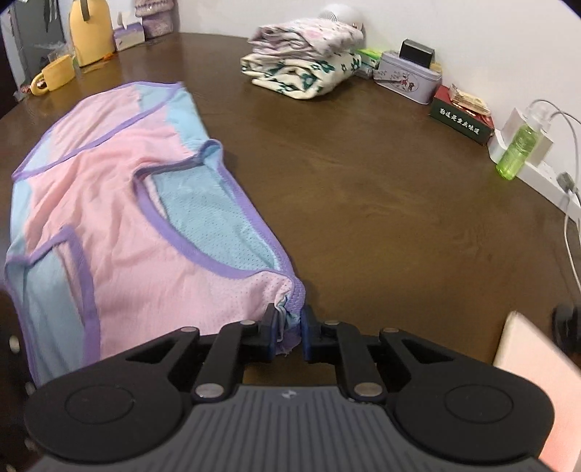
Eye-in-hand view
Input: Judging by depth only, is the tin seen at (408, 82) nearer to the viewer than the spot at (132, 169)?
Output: No
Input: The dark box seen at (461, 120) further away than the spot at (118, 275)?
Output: Yes
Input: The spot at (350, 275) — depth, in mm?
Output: It's roughly 190 millimetres from the lens.
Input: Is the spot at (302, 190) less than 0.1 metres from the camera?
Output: No
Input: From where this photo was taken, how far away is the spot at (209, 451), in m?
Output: Depth: 0.038 metres.
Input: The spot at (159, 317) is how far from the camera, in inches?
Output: I'd estimate 5.8 inches.
